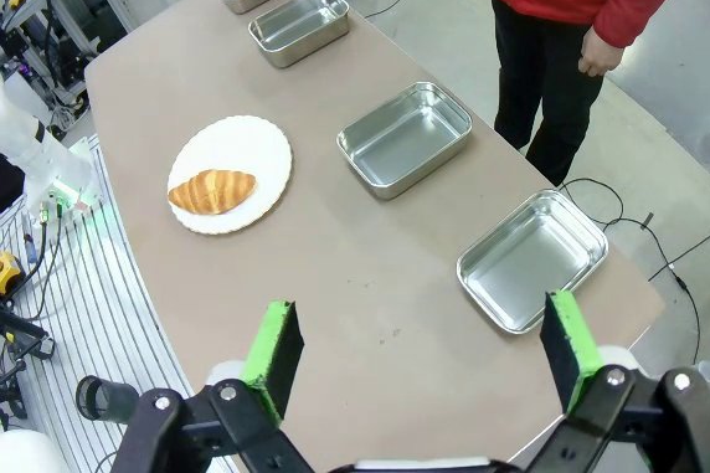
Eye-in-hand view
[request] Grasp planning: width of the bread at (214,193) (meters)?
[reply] It's about 0.068 m across.
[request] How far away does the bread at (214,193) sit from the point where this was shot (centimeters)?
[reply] Approximately 64.7 cm.
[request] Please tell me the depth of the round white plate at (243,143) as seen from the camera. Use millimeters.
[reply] 733 mm.
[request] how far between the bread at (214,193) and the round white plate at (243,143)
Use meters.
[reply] About 0.121 m apart.
